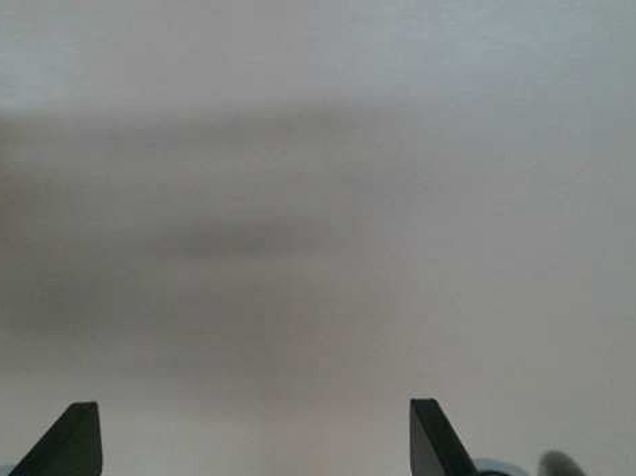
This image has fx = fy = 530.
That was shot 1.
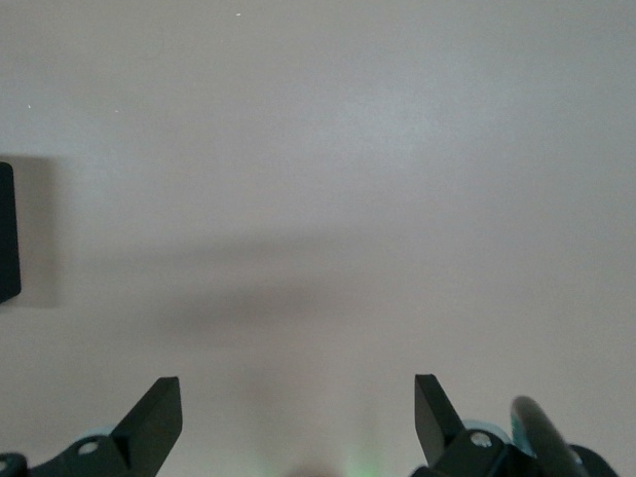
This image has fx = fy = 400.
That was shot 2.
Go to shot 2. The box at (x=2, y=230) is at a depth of 63 cm.
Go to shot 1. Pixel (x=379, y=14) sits 44 cm from the camera.
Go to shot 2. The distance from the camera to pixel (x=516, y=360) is 66 cm.
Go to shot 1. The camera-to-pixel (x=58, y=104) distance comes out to 50 cm.
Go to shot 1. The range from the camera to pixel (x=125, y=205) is 52 cm.
